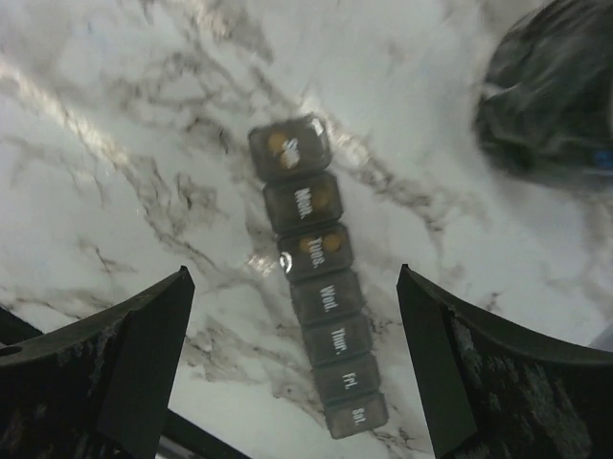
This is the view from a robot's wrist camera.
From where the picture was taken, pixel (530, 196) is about 23.7 cm away.
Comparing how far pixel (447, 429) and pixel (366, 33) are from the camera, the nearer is pixel (447, 429).
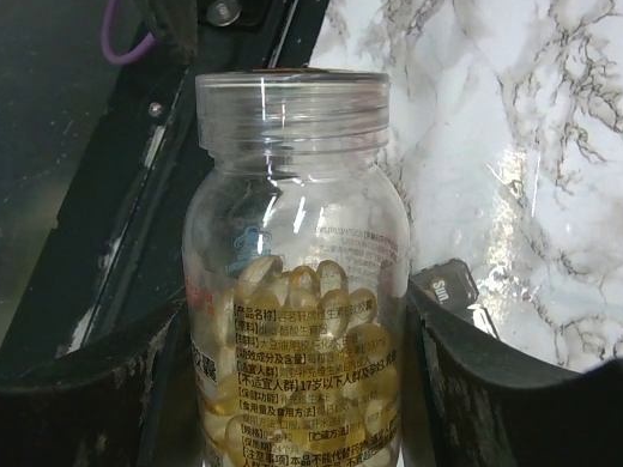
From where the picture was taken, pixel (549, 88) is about 32.0 cm away.
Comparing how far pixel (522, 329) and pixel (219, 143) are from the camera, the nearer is pixel (219, 143).
